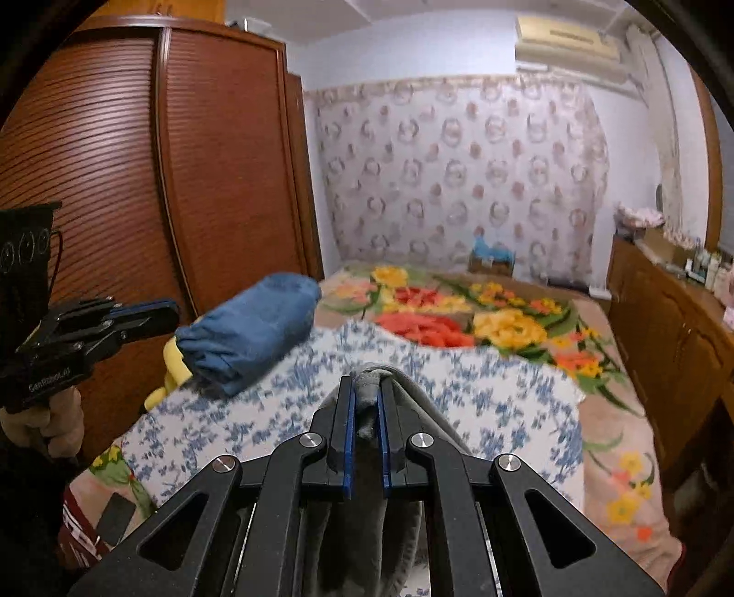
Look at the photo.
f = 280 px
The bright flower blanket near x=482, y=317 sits 1.10 meters from the camera.
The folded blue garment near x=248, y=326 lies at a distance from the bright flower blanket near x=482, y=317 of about 0.93 meters.
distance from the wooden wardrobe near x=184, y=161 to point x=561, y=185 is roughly 2.19 meters
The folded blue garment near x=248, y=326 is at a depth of 0.47 meters.
